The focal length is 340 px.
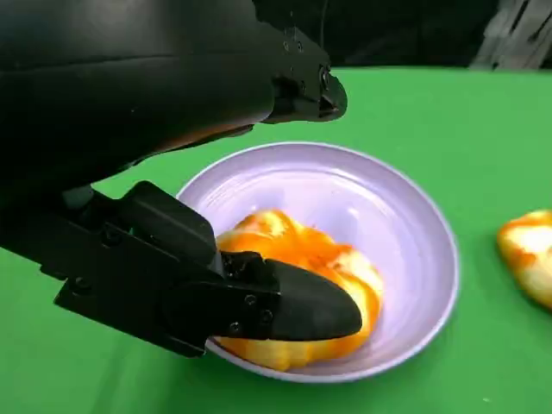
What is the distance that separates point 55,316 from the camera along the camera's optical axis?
213 mm

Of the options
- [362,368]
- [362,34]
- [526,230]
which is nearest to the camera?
[362,368]

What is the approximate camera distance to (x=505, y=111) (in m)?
0.413

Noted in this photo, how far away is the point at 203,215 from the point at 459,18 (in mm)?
756

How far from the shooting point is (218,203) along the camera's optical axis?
0.277 meters

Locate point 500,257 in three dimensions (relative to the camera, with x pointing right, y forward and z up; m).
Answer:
(0.167, 0.255, -0.037)

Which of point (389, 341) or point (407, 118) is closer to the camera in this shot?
point (389, 341)

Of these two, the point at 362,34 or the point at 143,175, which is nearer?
the point at 143,175

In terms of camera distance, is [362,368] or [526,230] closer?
[362,368]

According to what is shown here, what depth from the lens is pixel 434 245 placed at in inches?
9.48

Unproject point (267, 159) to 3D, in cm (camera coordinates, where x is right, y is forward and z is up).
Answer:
(-1.2, 31.0, 4.4)

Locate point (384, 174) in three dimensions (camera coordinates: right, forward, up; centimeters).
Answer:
(8.7, 28.7, 2.9)

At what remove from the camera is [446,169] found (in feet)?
1.082

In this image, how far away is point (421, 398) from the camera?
0.185 m

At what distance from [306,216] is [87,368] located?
0.176 m

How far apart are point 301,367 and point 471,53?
852 mm

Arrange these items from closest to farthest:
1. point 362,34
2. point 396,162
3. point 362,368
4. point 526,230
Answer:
point 362,368 < point 526,230 < point 396,162 < point 362,34

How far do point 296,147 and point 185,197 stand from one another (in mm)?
113

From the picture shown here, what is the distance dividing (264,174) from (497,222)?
20.1 cm

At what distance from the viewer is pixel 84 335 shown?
0.205 metres

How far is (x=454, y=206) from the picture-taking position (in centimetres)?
29.3

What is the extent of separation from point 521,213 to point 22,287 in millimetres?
389

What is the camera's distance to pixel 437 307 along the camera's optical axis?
204 millimetres
